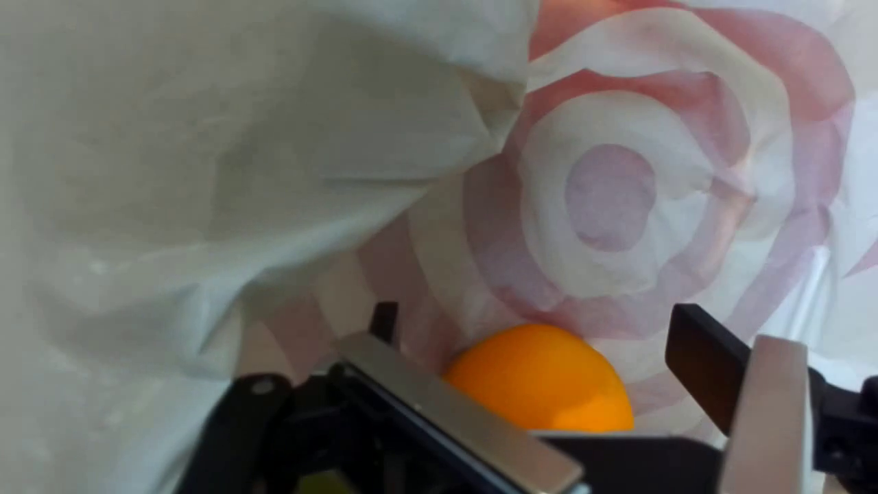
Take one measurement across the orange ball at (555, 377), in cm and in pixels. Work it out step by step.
Physical span ≈ 7.2 cm
Edges: (443, 374), (621, 379)
Span in the image = √((621 - 443)² + (379 - 374)²) = 178 px
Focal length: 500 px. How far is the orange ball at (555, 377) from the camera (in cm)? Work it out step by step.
Depth = focal length × physical span / span in the image = 500 × 7.2 / 178 = 20.2 cm
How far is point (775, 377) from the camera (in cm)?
11.0
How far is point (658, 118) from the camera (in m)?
0.193
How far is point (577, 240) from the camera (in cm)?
20.5
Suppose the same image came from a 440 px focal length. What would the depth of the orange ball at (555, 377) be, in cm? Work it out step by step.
Depth = focal length × physical span / span in the image = 440 × 7.2 / 178 = 17.8 cm
